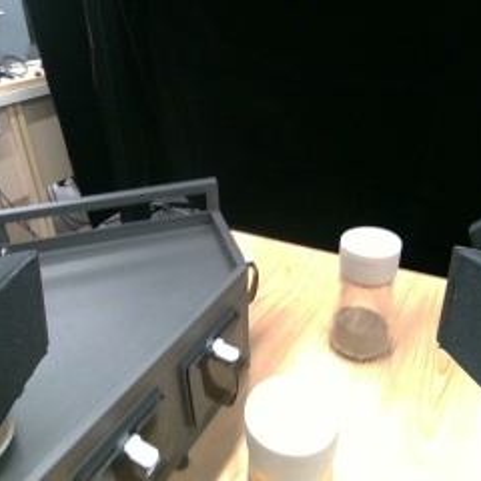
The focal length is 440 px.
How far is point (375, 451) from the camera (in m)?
0.36
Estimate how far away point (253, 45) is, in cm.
119.4
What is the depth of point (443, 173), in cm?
103.5
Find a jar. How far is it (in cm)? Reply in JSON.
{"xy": [371, 245], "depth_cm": 39.3}
